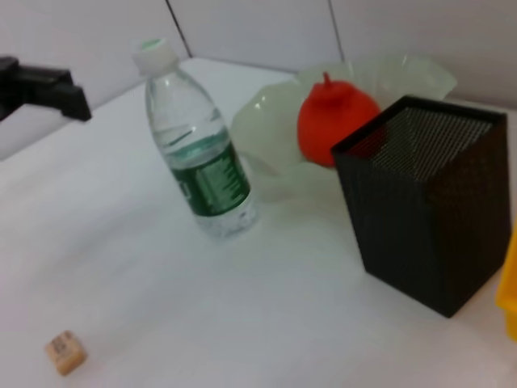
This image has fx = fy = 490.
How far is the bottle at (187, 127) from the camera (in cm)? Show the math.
Actual size ≈ 18.0 cm
Opposite edges: (145, 42), (240, 232)
Size in pixels = √((240 − 145)² + (232 − 42)²) = 212 px
Depth = focal length × actual size / size in pixels = 490 × 18.0 / 212 = 41.6 cm
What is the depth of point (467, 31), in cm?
46.1
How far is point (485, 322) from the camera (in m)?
0.300
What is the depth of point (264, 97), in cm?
53.9
